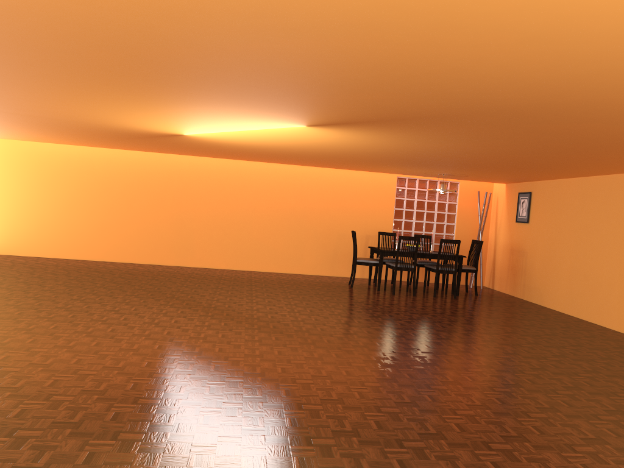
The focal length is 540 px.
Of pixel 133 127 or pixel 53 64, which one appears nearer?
pixel 53 64

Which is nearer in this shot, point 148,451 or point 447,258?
point 148,451

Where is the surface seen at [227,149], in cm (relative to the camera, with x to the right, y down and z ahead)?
(-105, -105, 674)

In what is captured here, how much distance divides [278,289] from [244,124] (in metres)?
2.87

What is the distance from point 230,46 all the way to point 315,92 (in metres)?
0.87

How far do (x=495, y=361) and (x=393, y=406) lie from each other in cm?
151

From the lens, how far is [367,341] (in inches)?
175

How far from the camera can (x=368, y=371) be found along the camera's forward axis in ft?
11.8

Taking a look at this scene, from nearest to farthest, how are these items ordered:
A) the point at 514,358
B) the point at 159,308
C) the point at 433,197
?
the point at 514,358 < the point at 159,308 < the point at 433,197

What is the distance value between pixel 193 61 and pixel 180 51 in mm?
157

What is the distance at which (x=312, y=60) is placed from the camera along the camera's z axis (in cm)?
247

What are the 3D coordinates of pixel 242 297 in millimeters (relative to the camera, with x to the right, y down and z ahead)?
(-786, 717, 6084)

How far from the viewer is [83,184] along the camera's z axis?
8.31 meters

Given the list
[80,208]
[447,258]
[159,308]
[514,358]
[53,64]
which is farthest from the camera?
[80,208]

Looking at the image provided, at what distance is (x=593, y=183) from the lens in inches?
254

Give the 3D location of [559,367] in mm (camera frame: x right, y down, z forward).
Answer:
(1881, 1011, 4103)

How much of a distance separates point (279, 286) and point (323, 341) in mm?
2911

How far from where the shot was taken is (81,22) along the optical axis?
7.18 ft

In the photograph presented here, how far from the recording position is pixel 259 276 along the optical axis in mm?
8015

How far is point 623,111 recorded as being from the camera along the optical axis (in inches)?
118

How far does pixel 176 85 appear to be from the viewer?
3.24m

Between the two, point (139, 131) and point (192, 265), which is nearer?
point (139, 131)

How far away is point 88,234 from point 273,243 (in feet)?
9.43
